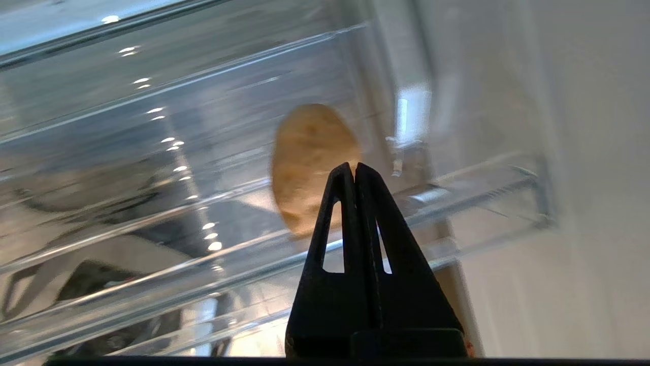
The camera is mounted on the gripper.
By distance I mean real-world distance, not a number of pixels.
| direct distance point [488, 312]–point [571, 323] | 9.4 cm |
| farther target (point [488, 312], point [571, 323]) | point [488, 312] |
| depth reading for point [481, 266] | 27.1 cm |
